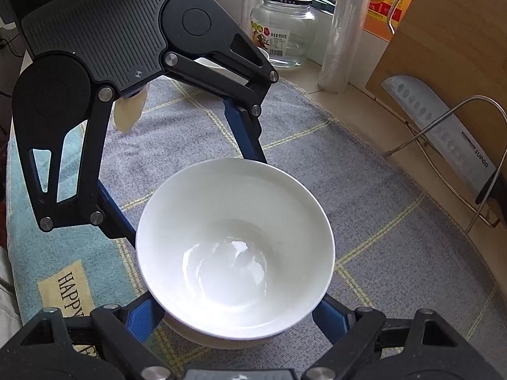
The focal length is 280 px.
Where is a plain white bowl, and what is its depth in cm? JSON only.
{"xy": [235, 244], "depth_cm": 16.9}
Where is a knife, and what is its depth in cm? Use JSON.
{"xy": [450, 137], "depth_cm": 23.3}
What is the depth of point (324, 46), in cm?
41.4
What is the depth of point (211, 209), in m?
0.168
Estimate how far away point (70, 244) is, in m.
0.234
